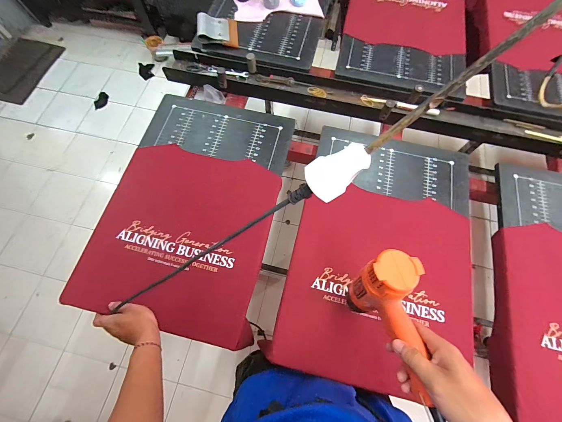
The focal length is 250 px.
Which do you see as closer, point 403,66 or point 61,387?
point 403,66

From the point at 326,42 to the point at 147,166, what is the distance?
2155 millimetres

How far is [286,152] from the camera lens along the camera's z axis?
67.5cm

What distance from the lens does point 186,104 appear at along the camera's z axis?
28.77 inches

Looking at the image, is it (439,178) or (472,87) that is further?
(472,87)

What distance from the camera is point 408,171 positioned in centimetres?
65.9

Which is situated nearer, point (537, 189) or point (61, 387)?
point (537, 189)

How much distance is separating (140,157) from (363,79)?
0.704m

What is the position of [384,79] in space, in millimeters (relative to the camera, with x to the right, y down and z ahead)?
(329, -415, 785)

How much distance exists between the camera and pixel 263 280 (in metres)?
1.410

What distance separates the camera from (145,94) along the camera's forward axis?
2.020 m

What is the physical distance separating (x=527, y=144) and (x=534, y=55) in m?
0.454

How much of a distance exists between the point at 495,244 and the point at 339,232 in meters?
0.396

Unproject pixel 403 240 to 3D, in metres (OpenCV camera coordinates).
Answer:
(0.289, 0.070, 0.583)

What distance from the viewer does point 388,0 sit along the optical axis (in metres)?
0.947

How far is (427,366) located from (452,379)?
2.4cm

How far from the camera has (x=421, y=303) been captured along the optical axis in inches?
21.43

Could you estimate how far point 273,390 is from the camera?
17.88 inches

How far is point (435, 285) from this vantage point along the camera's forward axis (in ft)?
1.808

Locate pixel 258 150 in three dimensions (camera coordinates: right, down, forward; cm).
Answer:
(-6.3, -16.6, 67.7)

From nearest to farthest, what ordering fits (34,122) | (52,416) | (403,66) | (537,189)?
1. (537,189)
2. (403,66)
3. (52,416)
4. (34,122)

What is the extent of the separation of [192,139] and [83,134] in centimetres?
174.5

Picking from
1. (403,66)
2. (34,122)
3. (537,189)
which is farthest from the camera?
(34,122)
